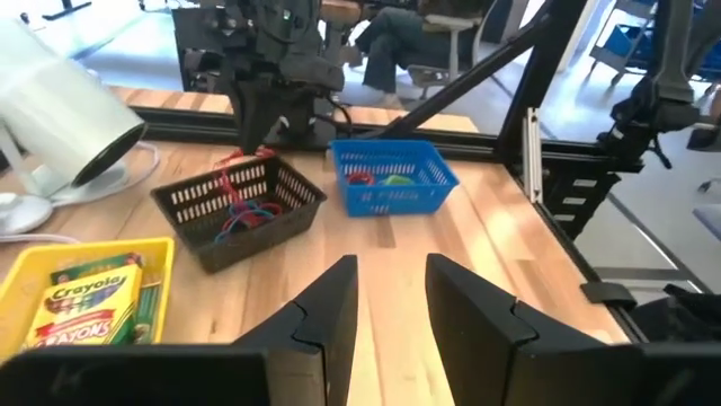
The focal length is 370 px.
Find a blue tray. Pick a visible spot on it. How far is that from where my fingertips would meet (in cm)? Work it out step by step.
Where the fingertips would meet: at (396, 270), depth ≈ 11.0 cm
Blue tray: at (409, 159), depth ≈ 55.8 cm
Forward = object depth − fingertip depth = 55.8 − 11.0 = 44.8 cm
Right of the fingertips ≈ 6.1 cm
Down from the fingertips ≈ -9.1 cm
Total distance = √(forward² + right² + down²) = √(44.8² + 6.1² + (-9.1)²) = 46.1 cm
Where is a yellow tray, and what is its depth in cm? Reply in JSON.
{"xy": [43, 259], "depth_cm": 30.1}
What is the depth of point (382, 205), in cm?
47.2
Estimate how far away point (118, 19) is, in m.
3.494
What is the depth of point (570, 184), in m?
0.681
